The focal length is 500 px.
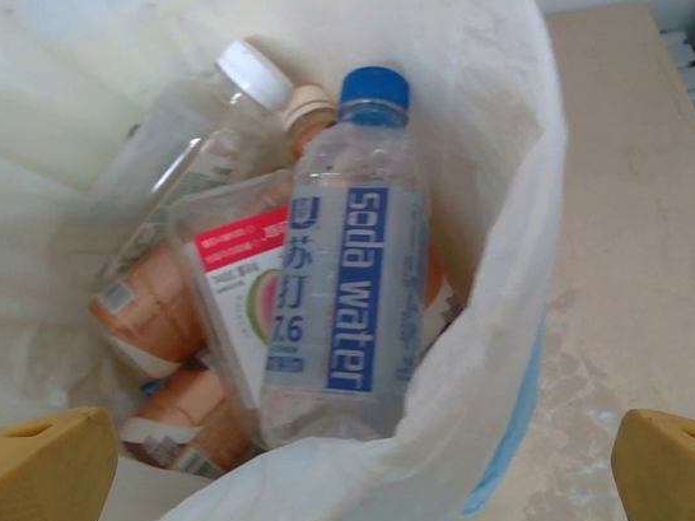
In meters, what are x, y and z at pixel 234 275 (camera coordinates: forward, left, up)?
(0.225, 0.050, -0.007)

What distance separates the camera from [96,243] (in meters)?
0.304

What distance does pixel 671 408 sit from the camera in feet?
1.161

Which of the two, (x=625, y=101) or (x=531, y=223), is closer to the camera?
(x=531, y=223)

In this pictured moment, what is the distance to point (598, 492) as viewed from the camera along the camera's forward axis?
1.118 feet

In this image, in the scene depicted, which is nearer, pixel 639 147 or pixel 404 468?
pixel 404 468

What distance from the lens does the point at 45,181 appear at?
26.5 cm

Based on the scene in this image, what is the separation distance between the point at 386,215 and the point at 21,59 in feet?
0.627

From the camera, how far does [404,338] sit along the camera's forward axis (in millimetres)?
175

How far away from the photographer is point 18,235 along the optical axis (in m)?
0.256

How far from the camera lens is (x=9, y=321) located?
0.832 ft

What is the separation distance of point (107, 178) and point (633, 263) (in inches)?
15.25

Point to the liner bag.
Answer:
(503, 204)

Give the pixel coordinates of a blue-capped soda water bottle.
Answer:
(344, 280)

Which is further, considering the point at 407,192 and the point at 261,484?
the point at 407,192

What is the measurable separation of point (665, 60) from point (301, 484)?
1.805 ft

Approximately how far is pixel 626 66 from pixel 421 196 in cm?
41.0

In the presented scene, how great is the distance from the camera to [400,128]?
213 mm

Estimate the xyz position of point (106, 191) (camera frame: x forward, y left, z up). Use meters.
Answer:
(0.275, 0.132, 0.038)
